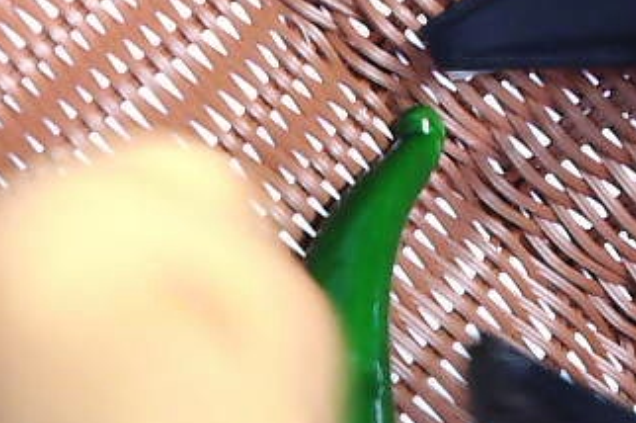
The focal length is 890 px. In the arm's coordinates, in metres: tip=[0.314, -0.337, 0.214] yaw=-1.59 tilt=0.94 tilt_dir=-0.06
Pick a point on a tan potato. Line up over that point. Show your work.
Tan potato: at (117, 402)
Spot straight below the gripper: (192, 366)
Offset right in the picture ≈ -0.010 m
Offset up in the picture ≈ -0.013 m
Picture right, in the arm's axes = (cos(yaw), sin(yaw)) = (cos(-1.59), sin(-1.59)) = (-0.019, -1.000)
Picture up, in the arm's axes = (-sin(yaw), cos(yaw)) = (1.000, -0.019)
Move = offset right × picture right + offset up × picture up = -0.010 × (-0.019, -1.000) + (-0.013) × (1.000, -0.019) = (-0.013, 0.010) m
Target = tip + move = (0.314, -0.337) + (-0.013, 0.010) = (0.301, -0.327) m
Length of the move = √((-0.013)² + 0.010²) = 0.016 m
Lined up before moving (within 0.02 m)? 0.016 < 0.02, so yes
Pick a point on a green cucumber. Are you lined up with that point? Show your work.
Green cucumber: at (366, 364)
Spot straight below the gripper: (192, 366)
Offset right in the picture ≈ 0.030 m
Offset up in the picture ≈ 0.007 m
Picture right, in the arm's axes = (cos(yaw), sin(yaw)) = (cos(-1.59), sin(-1.59)) = (-0.019, -1.000)
Picture up, in the arm's axes = (-sin(yaw), cos(yaw)) = (1.000, -0.019)
Move = offset right × picture right + offset up × picture up = 0.030 × (-0.019, -1.000) + 0.007 × (1.000, -0.019) = (0.006, -0.030) m
Target = tip + move = (0.314, -0.337) + (0.006, -0.030) = (0.320, -0.367) m
Length of the move = √(0.006² + (-0.030)²) = 0.031 m
Lined up (within 0.02 m)? 0.031 ≥ 0.02, so no
